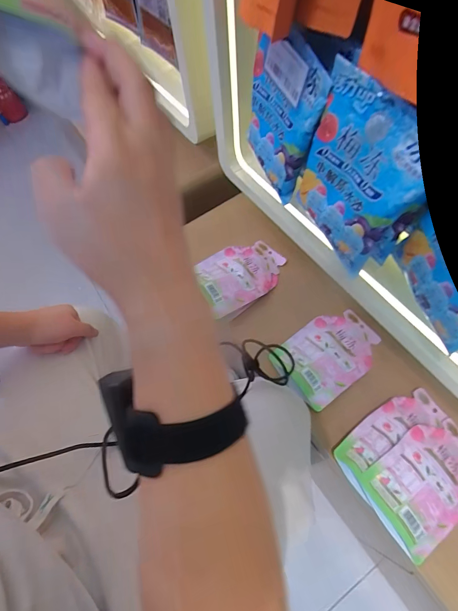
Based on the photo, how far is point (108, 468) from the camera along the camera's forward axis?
0.388 metres

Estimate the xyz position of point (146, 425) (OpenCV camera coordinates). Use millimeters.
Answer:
(-46, 67, 182)

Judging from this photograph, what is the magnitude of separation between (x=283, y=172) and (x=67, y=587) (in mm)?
551

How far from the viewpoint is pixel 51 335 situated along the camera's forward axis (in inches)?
18.92

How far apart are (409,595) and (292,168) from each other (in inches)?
36.69

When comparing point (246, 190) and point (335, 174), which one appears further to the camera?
point (246, 190)

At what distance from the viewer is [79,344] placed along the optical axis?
0.527 m

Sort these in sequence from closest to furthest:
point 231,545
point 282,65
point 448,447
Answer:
point 231,545 < point 282,65 < point 448,447

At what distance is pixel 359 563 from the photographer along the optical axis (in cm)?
76.0

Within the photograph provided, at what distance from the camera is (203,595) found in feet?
0.535

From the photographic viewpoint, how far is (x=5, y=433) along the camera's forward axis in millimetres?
415

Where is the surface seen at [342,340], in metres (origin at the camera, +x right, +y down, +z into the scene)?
(0.211, 0.065, 0.604)

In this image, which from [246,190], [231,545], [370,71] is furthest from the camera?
[246,190]

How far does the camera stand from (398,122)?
0.340m

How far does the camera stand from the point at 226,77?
1.809 feet

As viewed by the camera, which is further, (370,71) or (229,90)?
(229,90)

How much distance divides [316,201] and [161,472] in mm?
421

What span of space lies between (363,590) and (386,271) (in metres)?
0.735

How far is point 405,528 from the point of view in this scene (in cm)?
44.7

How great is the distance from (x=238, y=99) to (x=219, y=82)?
0.043 metres

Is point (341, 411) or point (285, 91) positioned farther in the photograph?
point (341, 411)

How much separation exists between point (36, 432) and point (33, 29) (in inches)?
16.97

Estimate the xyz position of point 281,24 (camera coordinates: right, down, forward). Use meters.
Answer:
(0.053, -0.282, 0.326)
